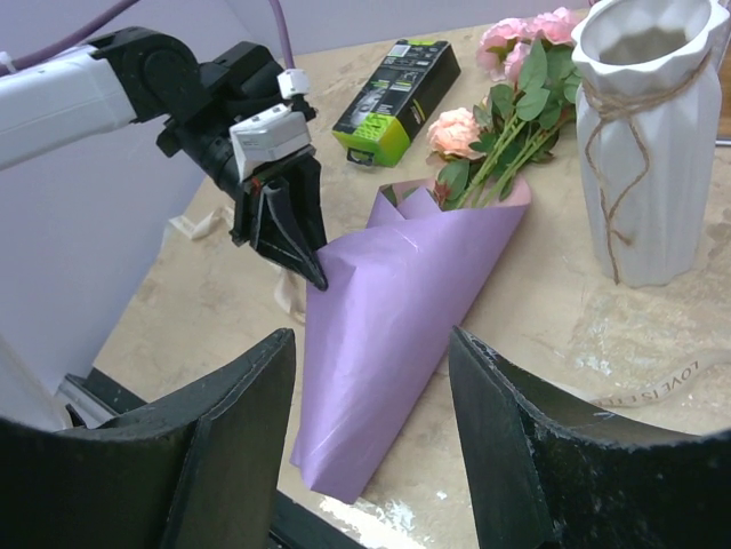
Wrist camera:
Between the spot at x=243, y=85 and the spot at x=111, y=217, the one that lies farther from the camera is the spot at x=111, y=217.
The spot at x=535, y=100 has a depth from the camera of 46 cm.
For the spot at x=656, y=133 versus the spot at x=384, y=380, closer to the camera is the spot at x=656, y=133.
